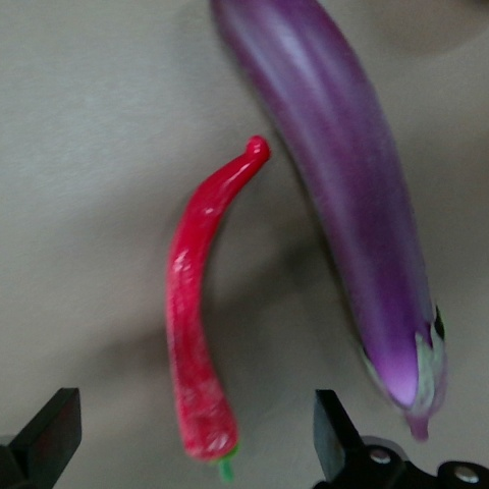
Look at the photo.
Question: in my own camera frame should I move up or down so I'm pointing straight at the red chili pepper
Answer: Down

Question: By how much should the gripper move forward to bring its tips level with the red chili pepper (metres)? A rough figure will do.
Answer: Approx. 0.02 metres

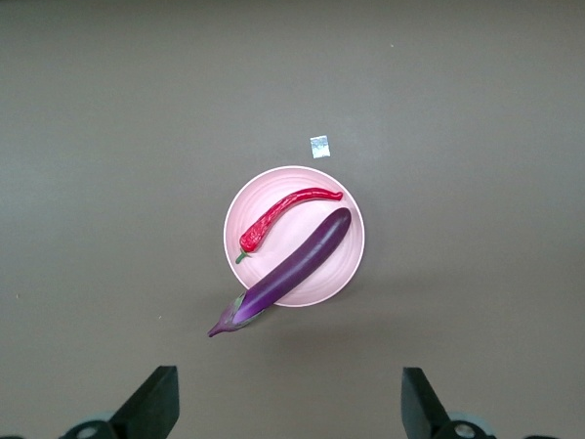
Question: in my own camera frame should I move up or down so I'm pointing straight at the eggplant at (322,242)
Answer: Up

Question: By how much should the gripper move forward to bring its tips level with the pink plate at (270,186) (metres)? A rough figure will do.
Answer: Approx. 0.38 metres

